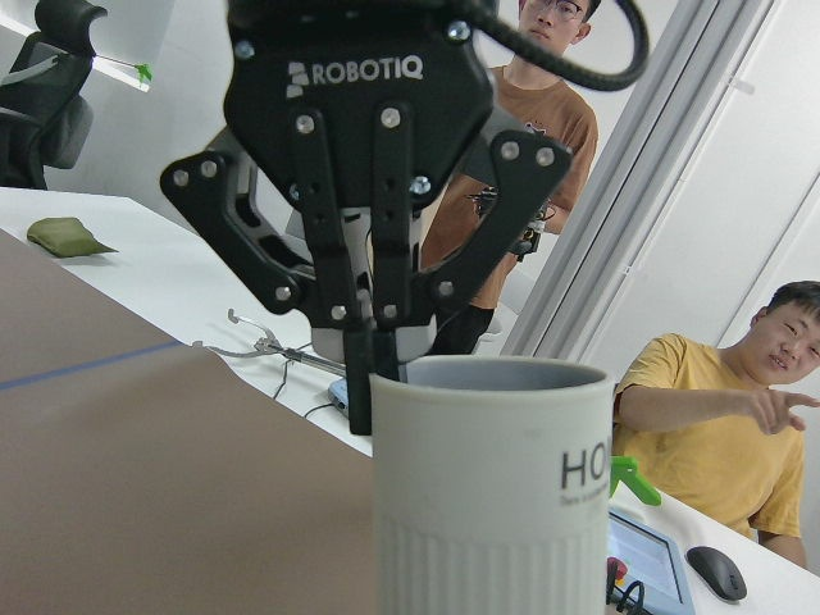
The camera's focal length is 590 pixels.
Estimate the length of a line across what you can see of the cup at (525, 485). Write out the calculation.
Actual span ≈ 6.9 cm
Opposite edges: (374, 485), (607, 485)
Apparent span = 607 - 374 = 233 px
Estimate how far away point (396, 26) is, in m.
0.165
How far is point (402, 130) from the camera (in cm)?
16.9
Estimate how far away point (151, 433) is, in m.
0.562
